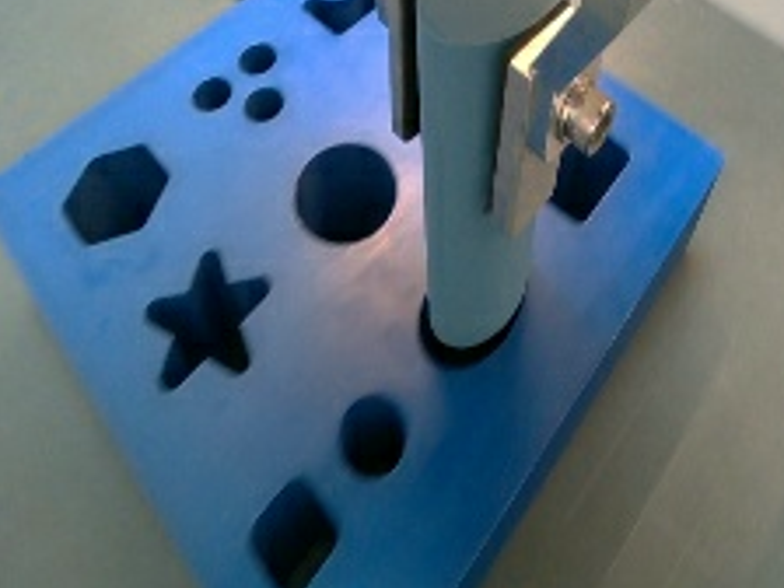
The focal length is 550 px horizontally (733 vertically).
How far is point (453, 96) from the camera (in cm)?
12.9
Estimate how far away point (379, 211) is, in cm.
26.1
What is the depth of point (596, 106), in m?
0.115
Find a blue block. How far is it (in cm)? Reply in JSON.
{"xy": [236, 292], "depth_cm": 21.1}
